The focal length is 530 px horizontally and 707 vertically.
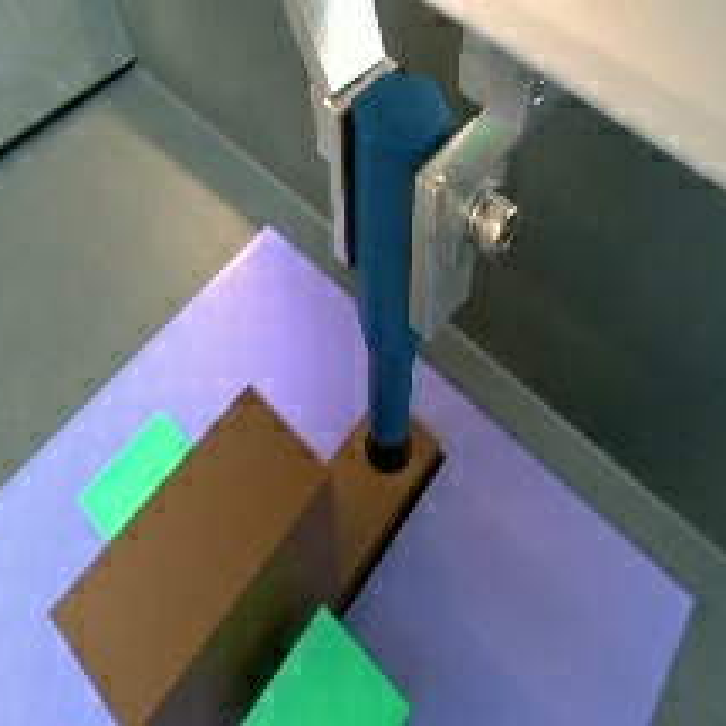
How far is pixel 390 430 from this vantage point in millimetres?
190

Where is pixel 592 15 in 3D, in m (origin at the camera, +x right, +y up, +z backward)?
(0.030, 0.034, -0.068)

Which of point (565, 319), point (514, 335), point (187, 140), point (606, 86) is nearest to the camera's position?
point (606, 86)

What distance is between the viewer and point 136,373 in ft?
0.78

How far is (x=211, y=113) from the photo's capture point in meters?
0.40

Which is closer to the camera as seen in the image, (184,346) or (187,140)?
(184,346)

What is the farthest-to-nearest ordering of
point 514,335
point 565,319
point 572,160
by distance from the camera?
point 514,335 > point 565,319 > point 572,160

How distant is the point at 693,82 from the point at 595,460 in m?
0.24

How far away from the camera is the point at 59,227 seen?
35.4 cm

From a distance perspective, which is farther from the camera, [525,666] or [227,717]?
[525,666]

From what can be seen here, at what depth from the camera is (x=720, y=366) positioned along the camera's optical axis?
9.04 inches

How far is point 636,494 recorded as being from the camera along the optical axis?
0.884ft

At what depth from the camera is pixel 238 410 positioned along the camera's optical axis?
0.446 feet

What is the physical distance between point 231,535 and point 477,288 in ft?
0.69

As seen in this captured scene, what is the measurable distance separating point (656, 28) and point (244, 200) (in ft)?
1.07

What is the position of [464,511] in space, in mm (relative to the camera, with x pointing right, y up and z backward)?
(40, -44, -208)

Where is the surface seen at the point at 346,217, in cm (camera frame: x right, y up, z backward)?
(-0.4, 2.8, -13.7)

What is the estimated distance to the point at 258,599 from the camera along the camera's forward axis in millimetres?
125

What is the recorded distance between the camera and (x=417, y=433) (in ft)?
0.70

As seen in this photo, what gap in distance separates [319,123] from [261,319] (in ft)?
0.43

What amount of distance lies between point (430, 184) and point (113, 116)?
14.88 inches

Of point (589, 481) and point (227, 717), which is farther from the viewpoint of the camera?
point (589, 481)

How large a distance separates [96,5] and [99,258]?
0.18 metres
